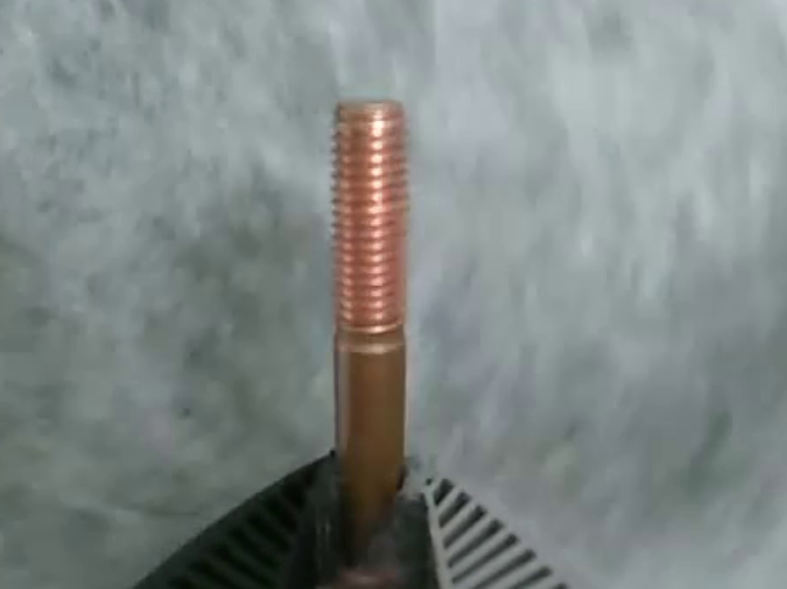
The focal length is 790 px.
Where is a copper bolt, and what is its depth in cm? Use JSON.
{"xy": [370, 158], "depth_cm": 9.9}
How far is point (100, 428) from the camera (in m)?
0.195
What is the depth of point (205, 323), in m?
0.183
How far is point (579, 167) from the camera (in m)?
0.163
